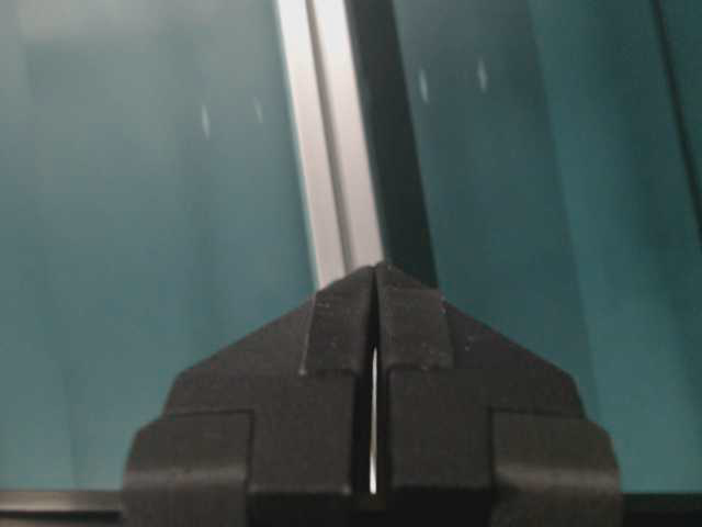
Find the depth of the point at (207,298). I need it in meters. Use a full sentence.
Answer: The distance from the camera to the point at (207,298) is 0.37 m.
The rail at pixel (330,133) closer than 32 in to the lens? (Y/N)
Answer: Y
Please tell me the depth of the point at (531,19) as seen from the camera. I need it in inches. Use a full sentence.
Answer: Along the camera's viewing axis, the point at (531,19) is 14 in out.
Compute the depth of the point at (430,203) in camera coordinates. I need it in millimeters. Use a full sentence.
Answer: Seen from the camera, the point at (430,203) lies at a depth of 356 mm.
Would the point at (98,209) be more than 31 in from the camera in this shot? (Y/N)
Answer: N
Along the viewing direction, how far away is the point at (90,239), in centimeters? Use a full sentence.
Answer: Seen from the camera, the point at (90,239) lies at a depth of 37 cm.
